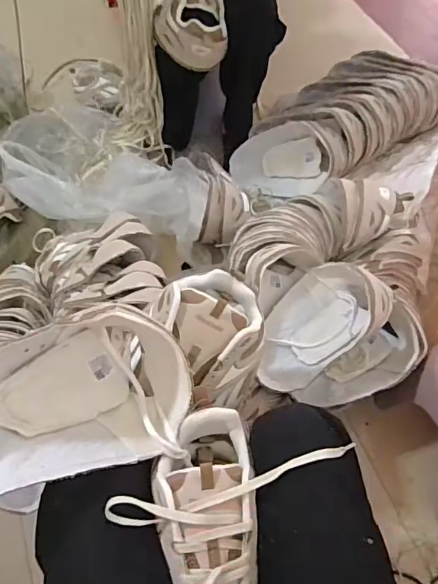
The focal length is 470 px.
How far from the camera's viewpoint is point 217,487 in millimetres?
415

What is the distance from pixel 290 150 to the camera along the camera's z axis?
3.582 ft

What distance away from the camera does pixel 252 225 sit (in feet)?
2.858

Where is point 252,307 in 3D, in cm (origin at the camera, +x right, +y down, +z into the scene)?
(4.1, 2.0, 58.0)

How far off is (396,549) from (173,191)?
718 mm

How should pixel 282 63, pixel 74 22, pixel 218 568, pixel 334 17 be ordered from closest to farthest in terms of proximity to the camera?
pixel 218 568 < pixel 74 22 < pixel 334 17 < pixel 282 63

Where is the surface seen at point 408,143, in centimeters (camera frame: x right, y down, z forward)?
(44.6, -34.9, 112.4)

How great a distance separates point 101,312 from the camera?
1.406 feet

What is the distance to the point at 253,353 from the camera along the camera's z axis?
567 mm

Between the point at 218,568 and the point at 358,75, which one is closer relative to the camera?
the point at 218,568

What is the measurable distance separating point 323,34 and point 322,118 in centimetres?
91.0

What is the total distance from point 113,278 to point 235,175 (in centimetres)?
53.3

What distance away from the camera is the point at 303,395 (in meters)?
0.752

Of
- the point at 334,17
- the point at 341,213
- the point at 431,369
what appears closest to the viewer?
the point at 431,369

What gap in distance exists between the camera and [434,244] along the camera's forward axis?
43.13 inches

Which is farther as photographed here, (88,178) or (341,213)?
(88,178)

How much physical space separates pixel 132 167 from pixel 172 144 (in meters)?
0.363

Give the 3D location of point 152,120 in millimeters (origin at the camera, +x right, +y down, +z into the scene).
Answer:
(-152, -387, 1076)

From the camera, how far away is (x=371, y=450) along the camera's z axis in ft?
2.624

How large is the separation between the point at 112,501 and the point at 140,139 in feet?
2.887

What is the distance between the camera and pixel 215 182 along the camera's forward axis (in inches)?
39.20

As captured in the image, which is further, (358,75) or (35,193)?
(358,75)

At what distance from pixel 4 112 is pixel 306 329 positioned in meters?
0.873
